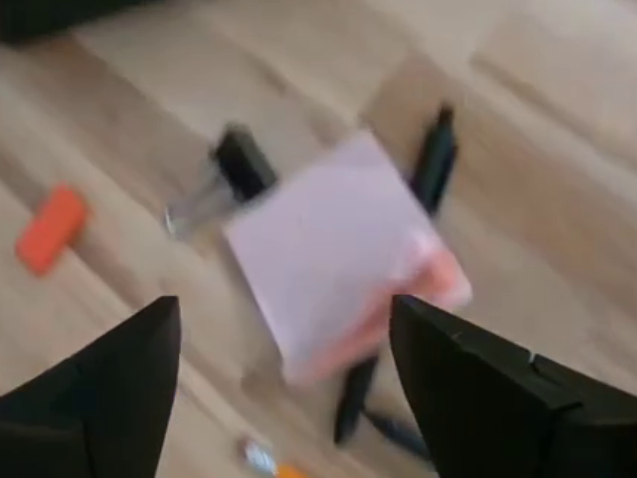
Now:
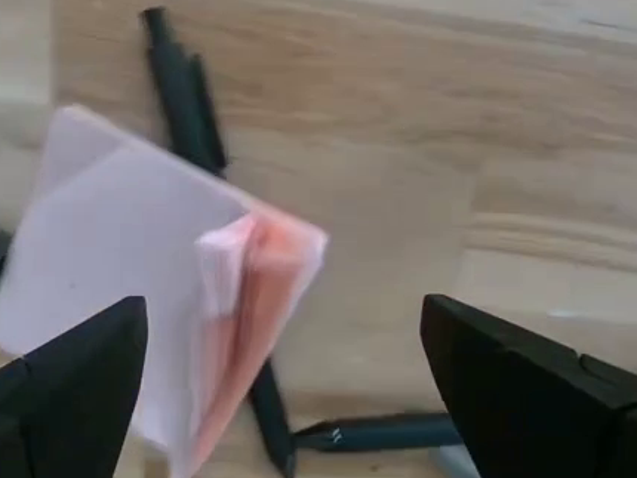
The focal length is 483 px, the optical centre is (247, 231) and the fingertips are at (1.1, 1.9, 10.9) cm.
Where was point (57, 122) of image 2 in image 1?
[351, 133]
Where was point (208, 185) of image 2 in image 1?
[417, 219]
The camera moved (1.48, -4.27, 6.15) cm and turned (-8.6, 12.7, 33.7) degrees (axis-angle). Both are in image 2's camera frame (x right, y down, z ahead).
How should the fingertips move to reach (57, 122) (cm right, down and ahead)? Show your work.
In image 1: (351, 133)
Lens distortion: small
Without the rotation = (351, 133) rotated by (8.6, -12.7, -33.7) degrees = (155, 47)
Disparity in x = 155 − 57 = 98 px
Pixels from centre = 155 − 247 = -92 px
Depth = (focal length × move right − pixels from centre × move ahead) ÷ disparity = (483 × 1.48 − (-92) × 6.15) ÷ 98 = (714.84 − (-565.8)) ÷ 98 = 1280.64 ÷ 98 = 13.1 cm
Right of the camera = (x − centre x) × depth ÷ focal length = (57 − 247) × 13.1 ÷ 483 = -5.2 cm
Down from the camera = (y − centre y) × depth ÷ focal length = (122 − 231) × 13.1 ÷ 483 = -3.0 cm
From the fingertips = (right, down, depth) − fingertips = (-5.2, -3.0, 13.1) − (1.1, 1.9, 10.9) = (-6.3, -4.9, 2.2) cm
If I closed now, would that point be between the fingertips? no
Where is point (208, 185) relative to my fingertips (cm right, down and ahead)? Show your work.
In image 1: (417, 219)
Lens distortion: small
Without the rotation = (417, 219) rotated by (8.6, -12.7, -33.7) degrees = (258, 91)
Disparity in y = 91 − 185 = -94 px
Pixels from centre = 91 − 231 = -140 px
Depth = (focal length × move down − pixels from centre × move ahead) ÷ disparity = (483 × (-4.27) − (-140) × 6.15) ÷ (-94) = (-2062.41 − (-861)) ÷ (-94) = -1201.41 ÷ (-94) = 12.8 cm
Right of the camera = (x − centre x) × depth ÷ focal length = (208 − 247) × 12.8 ÷ 483 = -1.0 cm
Down from the camera = (y − centre y) × depth ÷ focal length = (185 − 231) × 12.8 ÷ 483 = -1.2 cm
From the fingertips = (right, down, depth) − fingertips = (-1.0, -1.2, 12.8) − (1.1, 1.9, 10.9) = (-2.1, -3.1, 1.9) cm
If I closed now, would that point be between the fingertips? no
